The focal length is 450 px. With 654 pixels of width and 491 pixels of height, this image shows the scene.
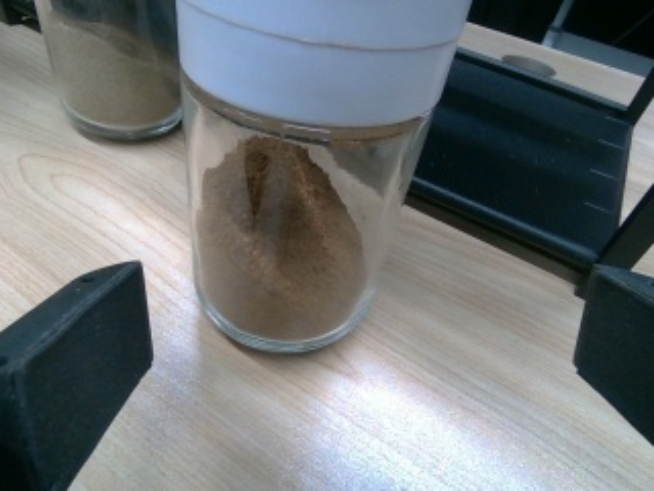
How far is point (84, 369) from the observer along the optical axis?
0.068m

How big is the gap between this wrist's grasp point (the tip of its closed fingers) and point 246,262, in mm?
28

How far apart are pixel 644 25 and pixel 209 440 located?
198.9 cm

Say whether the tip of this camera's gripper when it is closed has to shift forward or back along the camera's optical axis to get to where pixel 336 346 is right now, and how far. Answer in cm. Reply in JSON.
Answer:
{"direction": "forward", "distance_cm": 3.4}

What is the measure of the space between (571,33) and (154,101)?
1781mm

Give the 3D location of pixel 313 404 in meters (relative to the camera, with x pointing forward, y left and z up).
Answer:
(0.130, 0.004, -0.047)

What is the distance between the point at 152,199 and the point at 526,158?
192mm

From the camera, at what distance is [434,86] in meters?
0.091

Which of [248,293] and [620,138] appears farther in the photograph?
[620,138]

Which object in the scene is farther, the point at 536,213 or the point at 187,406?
the point at 536,213

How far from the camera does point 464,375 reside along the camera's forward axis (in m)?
0.146

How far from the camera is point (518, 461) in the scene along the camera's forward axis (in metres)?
0.127

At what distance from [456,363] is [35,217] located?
0.164 metres

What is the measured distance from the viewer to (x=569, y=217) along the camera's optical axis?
0.204m

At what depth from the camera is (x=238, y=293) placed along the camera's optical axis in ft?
0.398

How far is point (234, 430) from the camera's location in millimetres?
121

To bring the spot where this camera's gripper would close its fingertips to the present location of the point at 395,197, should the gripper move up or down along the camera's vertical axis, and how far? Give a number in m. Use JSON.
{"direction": "up", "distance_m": 0.018}

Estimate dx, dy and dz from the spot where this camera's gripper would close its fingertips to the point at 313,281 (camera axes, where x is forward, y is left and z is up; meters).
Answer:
(0.003, 0.011, -0.003)

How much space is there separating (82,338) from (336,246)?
5.9cm

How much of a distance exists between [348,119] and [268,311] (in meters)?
0.061

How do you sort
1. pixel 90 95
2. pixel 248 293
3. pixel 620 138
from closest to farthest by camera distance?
1. pixel 248 293
2. pixel 90 95
3. pixel 620 138

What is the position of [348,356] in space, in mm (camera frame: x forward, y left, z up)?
(145, -7, -36)

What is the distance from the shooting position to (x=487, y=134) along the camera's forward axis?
0.257m

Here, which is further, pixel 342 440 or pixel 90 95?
pixel 90 95

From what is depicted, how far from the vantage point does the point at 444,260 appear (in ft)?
0.612

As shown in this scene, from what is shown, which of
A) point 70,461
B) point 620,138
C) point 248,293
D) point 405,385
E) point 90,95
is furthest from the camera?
point 620,138

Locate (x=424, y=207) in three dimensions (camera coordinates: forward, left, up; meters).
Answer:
(0.211, -0.046, 0.018)
